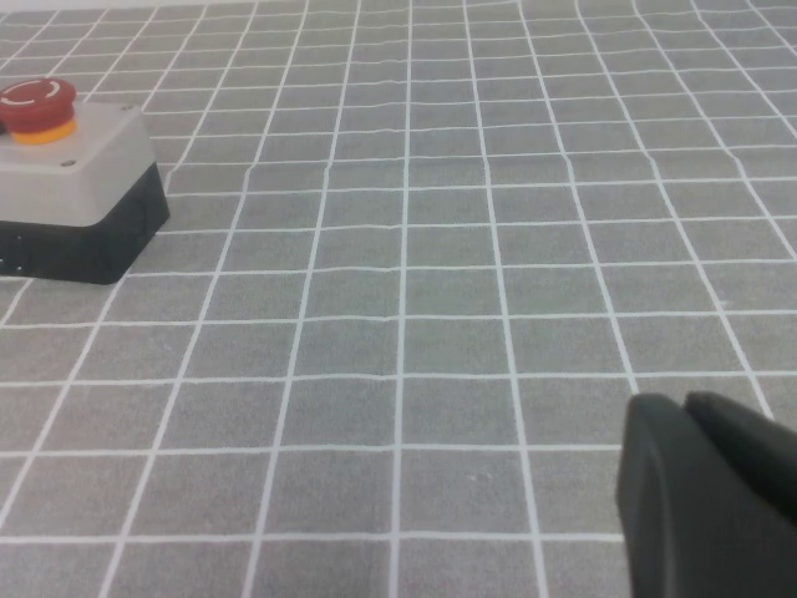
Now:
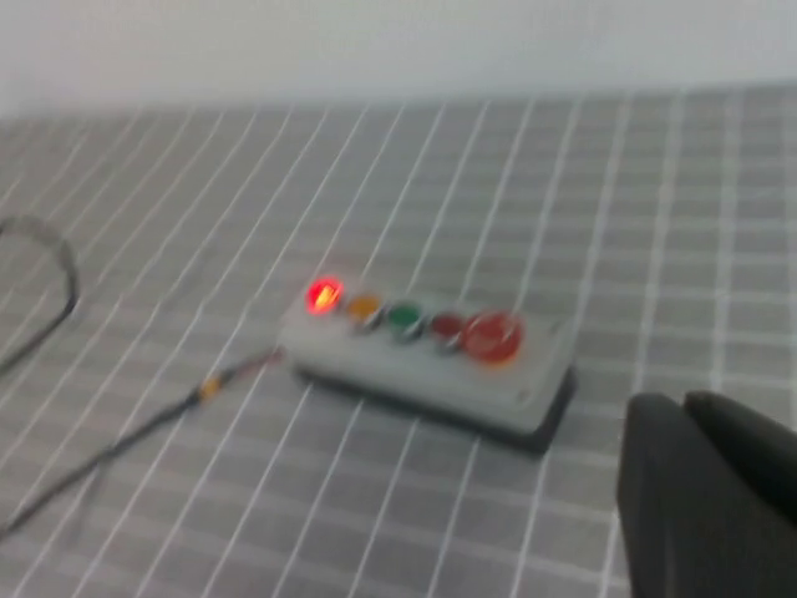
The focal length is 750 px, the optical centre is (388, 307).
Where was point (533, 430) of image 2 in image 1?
[90, 224]
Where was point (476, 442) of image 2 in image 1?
[30, 277]
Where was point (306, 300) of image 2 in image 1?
out of view
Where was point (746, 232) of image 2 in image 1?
[361, 94]
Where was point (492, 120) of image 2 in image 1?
[105, 30]
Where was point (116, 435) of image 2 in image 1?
out of view
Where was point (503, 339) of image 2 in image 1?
[46, 97]
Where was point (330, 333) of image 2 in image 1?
out of view
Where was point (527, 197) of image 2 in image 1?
[136, 81]
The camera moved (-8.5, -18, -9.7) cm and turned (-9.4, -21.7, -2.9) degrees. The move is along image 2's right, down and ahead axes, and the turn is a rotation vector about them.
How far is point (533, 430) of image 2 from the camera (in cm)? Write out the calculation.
Same point in image 1: (90, 224)
Lens distortion: small
Without the rotation = (90, 224) rotated by (9.4, 21.7, 2.9) degrees = (392, 98)
Disparity in y = 98 - 430 = -332 px
Pixels from centre = 98 - 307 = -209 px
Depth = (focal length × move down - pixels from centre × move ahead) / disparity = (750 × (-18) - (-209) × (-9.7)) / (-332) = (-13500 - 2027.3) / (-332) = -15527.3 / (-332) = 46.8 cm
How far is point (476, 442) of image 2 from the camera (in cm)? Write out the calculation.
Same point in image 1: (30, 277)
Lens distortion: small
Without the rotation = (30, 277) rotated by (9.4, 21.7, 2.9) degrees = (339, 149)
Disparity in y = 149 - 442 = -293 px
Pixels from centre = 149 - 307 = -158 px
Depth = (focal length × move down - pixels from centre × move ahead) / disparity = (750 × (-18) - (-158) × (-9.7)) / (-293) = (-13500 - 1532.6) / (-293) = -15032.6 / (-293) = 51.3 cm
